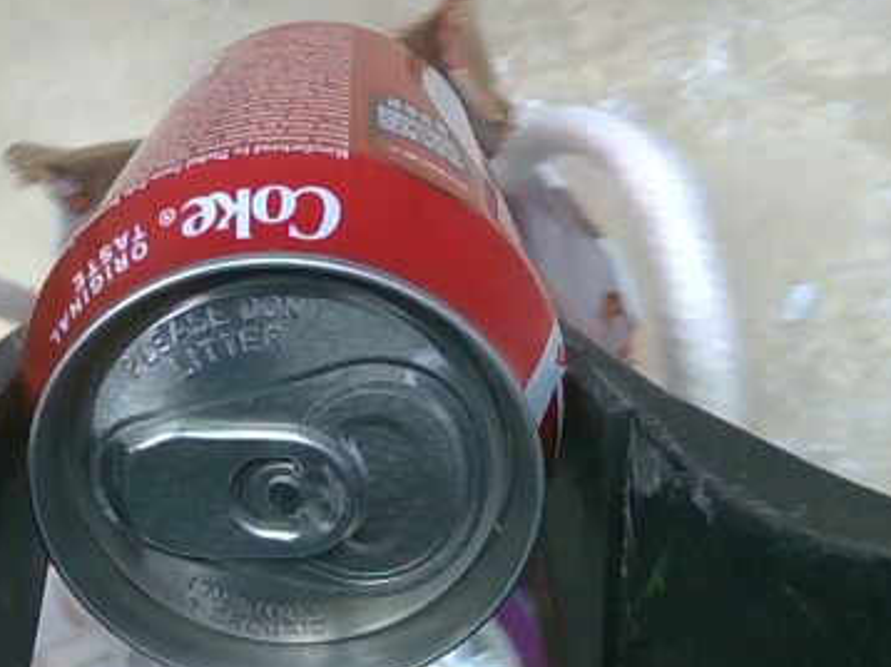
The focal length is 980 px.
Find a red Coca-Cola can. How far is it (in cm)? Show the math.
Pixel: (297, 354)
Opposite edges: (92, 218), (534, 537)
Apparent span = √((534 − 92)² + (537 − 218)²) = 545 px
Actual span ≈ 5.8 cm
Depth = focal length × actual span / apparent span = 980 × 5.8 / 545 = 10.4 cm
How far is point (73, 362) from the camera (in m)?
0.101
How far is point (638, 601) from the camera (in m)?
0.099
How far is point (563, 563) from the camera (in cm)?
12.7
